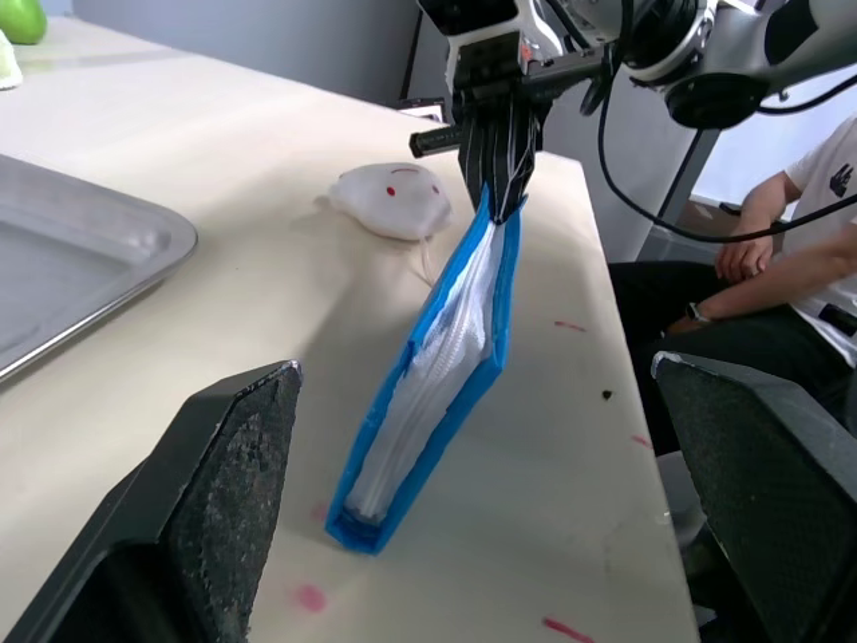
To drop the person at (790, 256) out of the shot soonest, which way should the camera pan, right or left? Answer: left
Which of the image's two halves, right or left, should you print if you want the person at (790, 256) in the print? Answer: right
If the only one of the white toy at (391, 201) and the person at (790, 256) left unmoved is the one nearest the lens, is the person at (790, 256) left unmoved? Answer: no
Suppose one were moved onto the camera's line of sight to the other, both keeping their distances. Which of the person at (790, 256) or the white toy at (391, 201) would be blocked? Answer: the person
